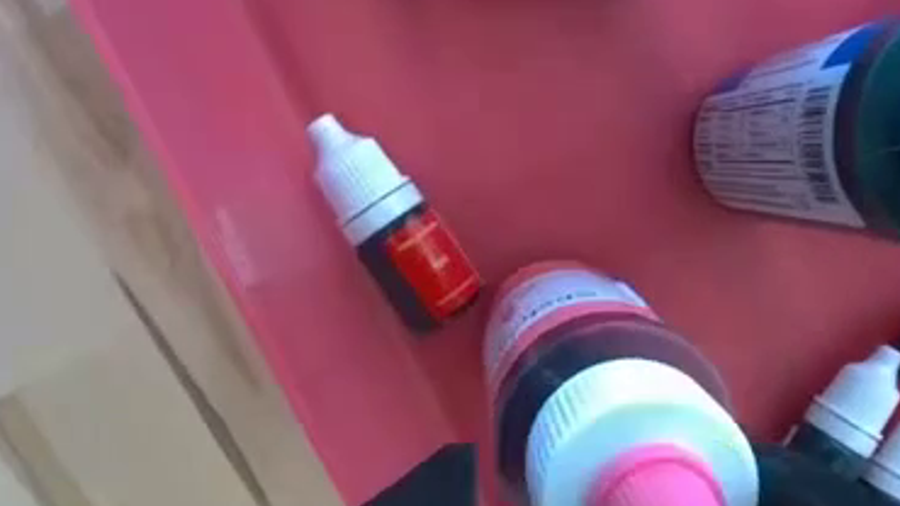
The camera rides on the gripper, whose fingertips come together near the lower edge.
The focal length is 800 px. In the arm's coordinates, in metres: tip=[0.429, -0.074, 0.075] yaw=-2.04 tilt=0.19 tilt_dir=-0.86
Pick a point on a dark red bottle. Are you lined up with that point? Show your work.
Dark red bottle: at (594, 356)
Going straight down, the gripper lands at: (632, 490)
Offset right in the picture ≈ -0.005 m
Offset up in the picture ≈ 0.019 m
Picture right, in the arm's axes = (cos(yaw), sin(yaw)) = (cos(-2.04), sin(-2.04)) = (-0.452, -0.892)
Picture up, in the arm's axes = (-sin(yaw), cos(yaw)) = (0.892, -0.452)
Move = offset right × picture right + offset up × picture up = -0.005 × (-0.452, -0.892) + 0.019 × (0.892, -0.452) = (0.019, -0.004) m
New position = tip + move = (0.429, -0.074) + (0.019, -0.004) = (0.448, -0.078) m
Length of the move = √(0.019² + (-0.004)²) = 0.019 m
Lined up (within 0.02 m)? 0.019 < 0.02, so yes
